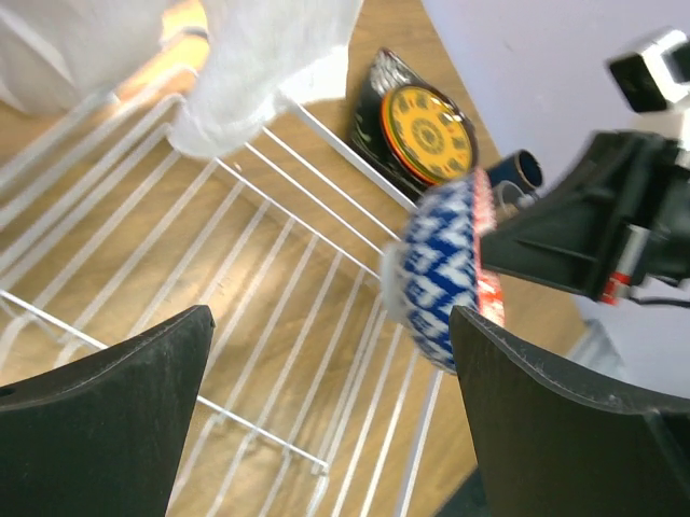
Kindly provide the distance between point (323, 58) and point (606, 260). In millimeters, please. ~202 mm
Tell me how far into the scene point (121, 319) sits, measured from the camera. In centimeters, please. ~32 cm
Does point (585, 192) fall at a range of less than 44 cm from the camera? yes
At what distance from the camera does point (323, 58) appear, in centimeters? ~21 cm
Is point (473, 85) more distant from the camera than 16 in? yes
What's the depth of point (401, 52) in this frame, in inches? ~26 in
